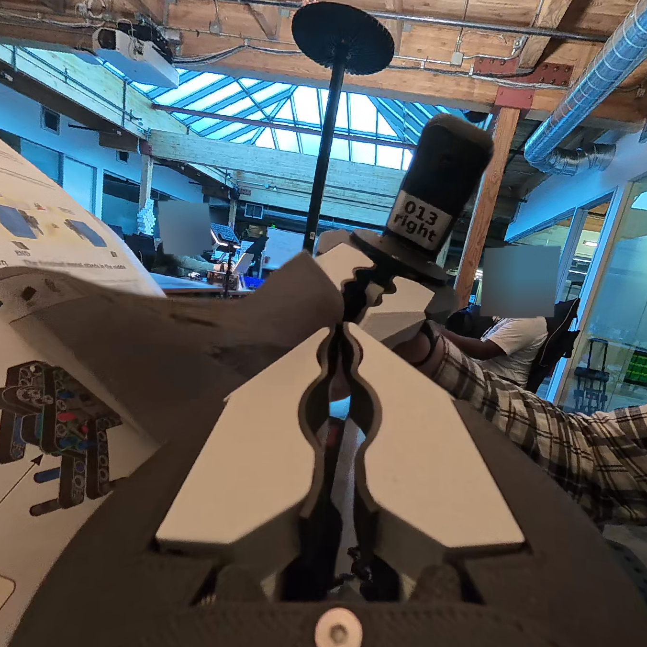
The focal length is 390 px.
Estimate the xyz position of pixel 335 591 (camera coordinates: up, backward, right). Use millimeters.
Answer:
(-258, -338, 13)

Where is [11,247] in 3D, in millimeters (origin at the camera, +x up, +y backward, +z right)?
(41, -242, -180)

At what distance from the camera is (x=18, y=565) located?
0.386 feet

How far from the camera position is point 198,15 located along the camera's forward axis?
14.321 feet

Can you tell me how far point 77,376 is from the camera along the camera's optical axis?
0.17 m

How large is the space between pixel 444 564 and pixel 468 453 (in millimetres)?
25

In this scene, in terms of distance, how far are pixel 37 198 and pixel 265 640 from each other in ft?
1.18

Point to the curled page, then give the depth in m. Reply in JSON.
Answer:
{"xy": [181, 345], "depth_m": 0.150}

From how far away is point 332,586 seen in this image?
13.27 inches

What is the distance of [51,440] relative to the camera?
0.15 meters

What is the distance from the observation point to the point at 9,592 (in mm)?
113

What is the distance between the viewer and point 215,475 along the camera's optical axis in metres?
0.07

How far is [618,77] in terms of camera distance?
2.65 m

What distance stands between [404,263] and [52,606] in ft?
0.73

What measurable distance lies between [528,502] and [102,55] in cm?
516.0
